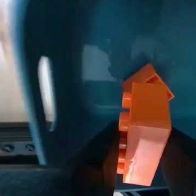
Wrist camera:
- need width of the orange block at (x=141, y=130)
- 2.0 cm
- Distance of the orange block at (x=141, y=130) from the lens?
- It's 8.2 cm away.
